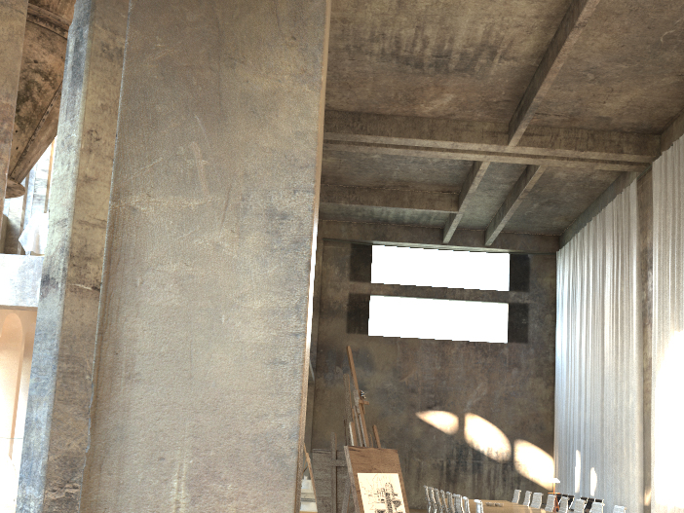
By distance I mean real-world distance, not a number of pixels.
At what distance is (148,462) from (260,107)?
2.01m

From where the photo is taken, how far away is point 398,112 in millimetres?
19864

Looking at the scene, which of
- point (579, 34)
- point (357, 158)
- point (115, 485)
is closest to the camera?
point (115, 485)

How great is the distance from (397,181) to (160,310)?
2028cm

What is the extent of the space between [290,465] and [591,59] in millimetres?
14209

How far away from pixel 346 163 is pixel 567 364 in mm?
9307

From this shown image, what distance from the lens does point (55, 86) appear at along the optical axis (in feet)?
24.9

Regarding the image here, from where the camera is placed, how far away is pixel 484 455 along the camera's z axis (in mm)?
27459

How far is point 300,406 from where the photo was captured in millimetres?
4485

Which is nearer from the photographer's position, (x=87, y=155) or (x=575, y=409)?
(x=87, y=155)

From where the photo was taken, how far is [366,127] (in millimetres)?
19948

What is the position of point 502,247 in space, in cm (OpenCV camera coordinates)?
(542, -29, 2877)

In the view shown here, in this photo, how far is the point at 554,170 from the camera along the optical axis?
22817mm

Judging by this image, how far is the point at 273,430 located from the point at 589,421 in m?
20.3

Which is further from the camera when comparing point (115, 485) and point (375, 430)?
point (375, 430)

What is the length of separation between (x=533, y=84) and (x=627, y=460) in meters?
9.17

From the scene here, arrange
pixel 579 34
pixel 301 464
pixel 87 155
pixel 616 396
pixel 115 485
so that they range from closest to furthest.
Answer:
pixel 115 485, pixel 301 464, pixel 87 155, pixel 579 34, pixel 616 396

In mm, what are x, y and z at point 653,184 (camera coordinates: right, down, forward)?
(7241, -1681, 19707)

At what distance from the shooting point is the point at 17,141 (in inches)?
295

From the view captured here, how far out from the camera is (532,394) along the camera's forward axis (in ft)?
91.7

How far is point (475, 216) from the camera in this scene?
89.9 feet

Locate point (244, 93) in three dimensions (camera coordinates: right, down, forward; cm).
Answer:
(-54, -89, 489)

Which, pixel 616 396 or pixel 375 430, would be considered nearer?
pixel 375 430
